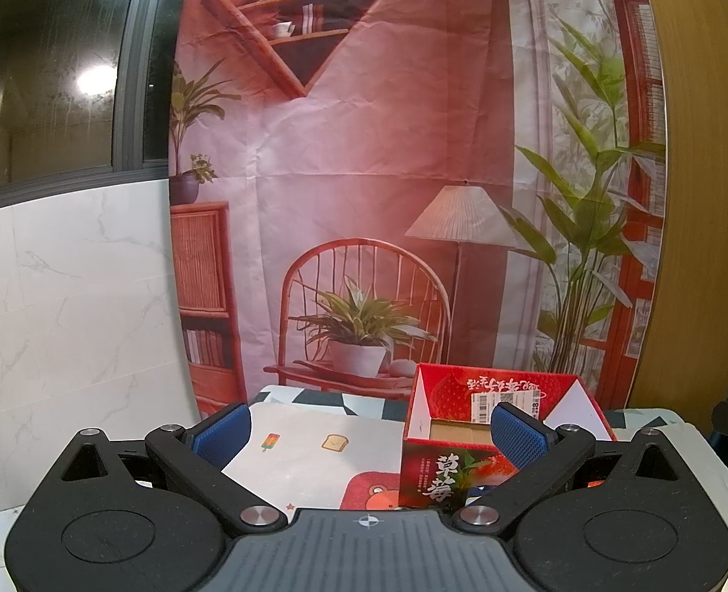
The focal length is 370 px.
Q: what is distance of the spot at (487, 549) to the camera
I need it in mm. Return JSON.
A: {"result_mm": 48}
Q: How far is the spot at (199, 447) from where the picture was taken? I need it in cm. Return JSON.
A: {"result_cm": 9.7}
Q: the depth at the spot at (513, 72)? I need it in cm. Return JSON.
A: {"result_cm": 65.0}
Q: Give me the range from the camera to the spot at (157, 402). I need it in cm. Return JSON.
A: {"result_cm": 112.1}
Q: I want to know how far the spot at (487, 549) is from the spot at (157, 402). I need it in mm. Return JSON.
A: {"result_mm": 1348}
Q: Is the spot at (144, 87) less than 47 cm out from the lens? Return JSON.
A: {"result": false}
